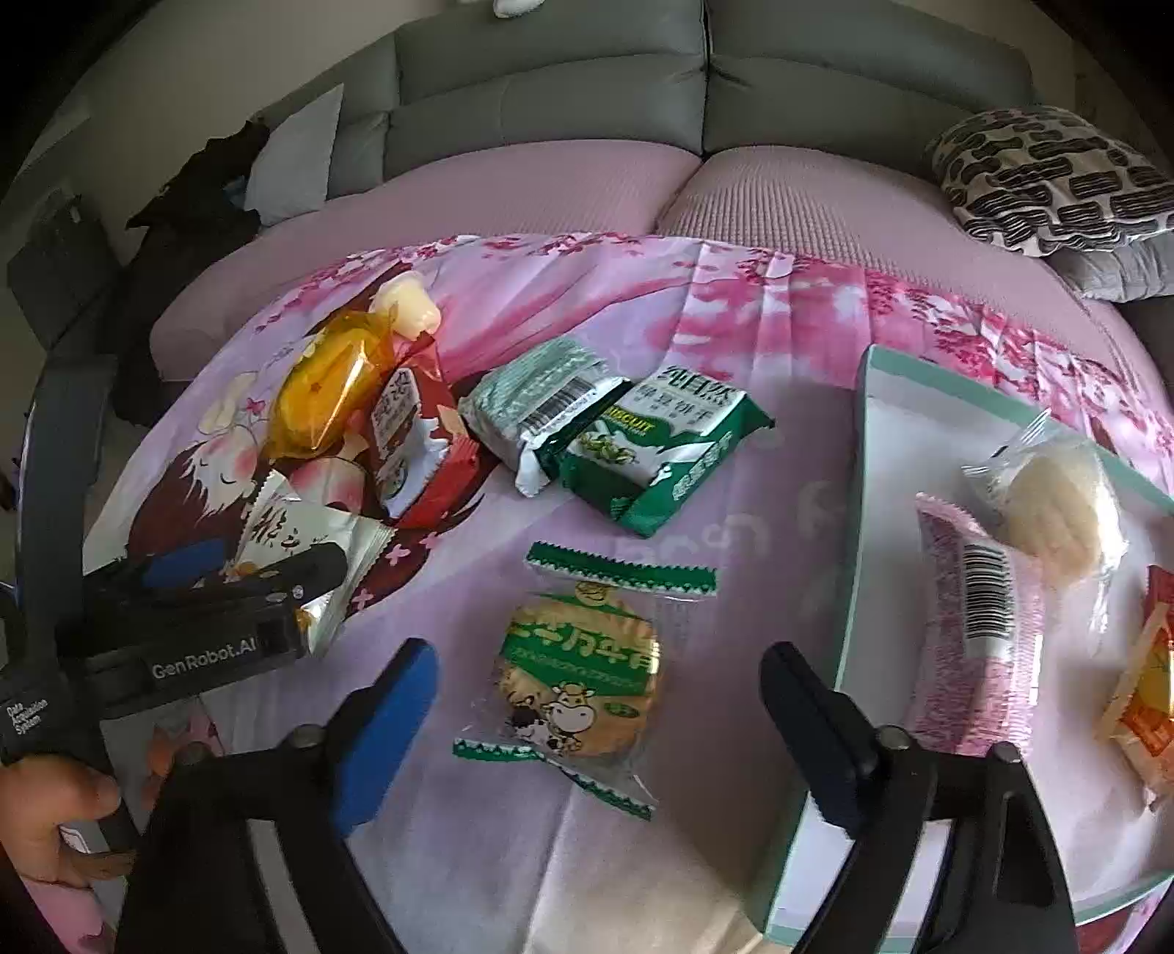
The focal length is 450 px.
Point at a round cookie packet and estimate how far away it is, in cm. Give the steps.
Position in the image: (577, 687)
Endpoints: (502, 642), (662, 689)
Size in the image = √((662 - 502)² + (689 - 642)²) = 167 px
True size ≈ 4.9 cm
Depth = focal length · true size / size in the image = 450 · 4.9 / 167 = 13.2 cm
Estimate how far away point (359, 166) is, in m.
0.786
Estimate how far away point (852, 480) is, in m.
0.164
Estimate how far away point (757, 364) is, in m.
0.209
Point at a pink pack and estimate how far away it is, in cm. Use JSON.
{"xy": [960, 713], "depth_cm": 8.1}
